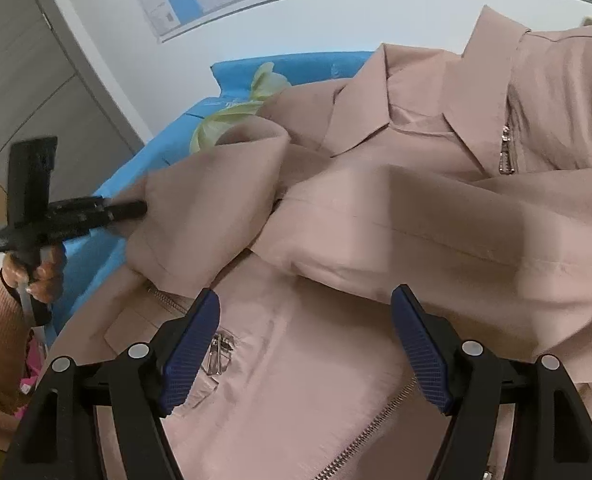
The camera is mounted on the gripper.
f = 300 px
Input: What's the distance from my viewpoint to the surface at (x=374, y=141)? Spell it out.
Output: twenty-four centimetres
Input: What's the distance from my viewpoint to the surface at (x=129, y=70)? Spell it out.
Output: eighty-six centimetres
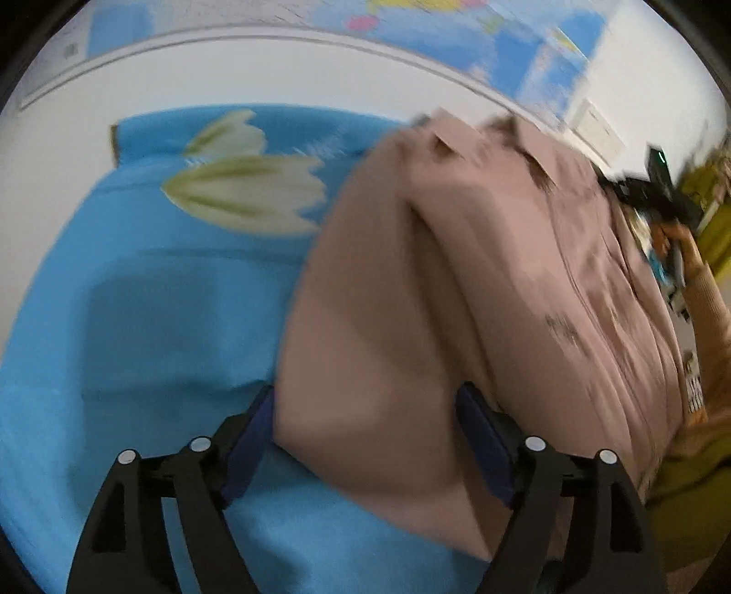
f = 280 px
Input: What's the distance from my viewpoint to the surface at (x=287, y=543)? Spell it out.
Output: nine centimetres
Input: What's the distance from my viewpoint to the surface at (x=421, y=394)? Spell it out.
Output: eleven centimetres
